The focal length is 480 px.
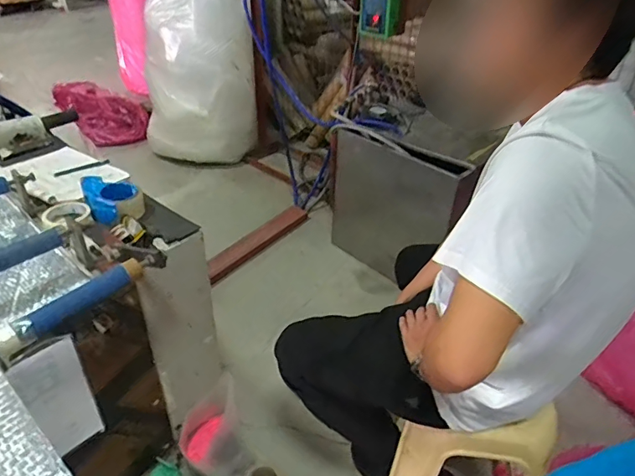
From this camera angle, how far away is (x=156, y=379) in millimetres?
1087

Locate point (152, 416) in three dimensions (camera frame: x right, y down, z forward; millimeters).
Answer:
(-373, 404, 1089)

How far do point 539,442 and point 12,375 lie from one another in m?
0.912

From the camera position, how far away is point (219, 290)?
2.064 m

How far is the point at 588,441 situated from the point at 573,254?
1166 mm

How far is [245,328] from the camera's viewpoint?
2.002 metres

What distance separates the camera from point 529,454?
0.876 meters

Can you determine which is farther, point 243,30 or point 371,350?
point 243,30

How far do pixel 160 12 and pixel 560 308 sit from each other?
2487mm

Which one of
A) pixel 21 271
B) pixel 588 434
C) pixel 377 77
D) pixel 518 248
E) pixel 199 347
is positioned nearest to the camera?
pixel 518 248

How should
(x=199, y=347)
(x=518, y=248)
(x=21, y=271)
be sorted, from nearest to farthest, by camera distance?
(x=518, y=248) → (x=21, y=271) → (x=199, y=347)

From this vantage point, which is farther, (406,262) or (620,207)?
(406,262)

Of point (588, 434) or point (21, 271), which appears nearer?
point (21, 271)

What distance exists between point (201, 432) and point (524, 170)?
1.120 metres

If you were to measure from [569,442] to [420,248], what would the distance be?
789 millimetres

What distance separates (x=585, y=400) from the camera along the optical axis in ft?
4.883

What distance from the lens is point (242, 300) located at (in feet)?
6.775

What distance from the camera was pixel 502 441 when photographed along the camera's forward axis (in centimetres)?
86.8

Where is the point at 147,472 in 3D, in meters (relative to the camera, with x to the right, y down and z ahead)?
(-0.417, 0.573, 1.181)

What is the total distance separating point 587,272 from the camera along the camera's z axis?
62.5cm

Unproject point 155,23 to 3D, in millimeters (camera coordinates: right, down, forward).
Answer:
(-852, -1129, 2535)

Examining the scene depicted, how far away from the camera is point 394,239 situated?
2001mm

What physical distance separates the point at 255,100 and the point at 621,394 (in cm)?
227.4
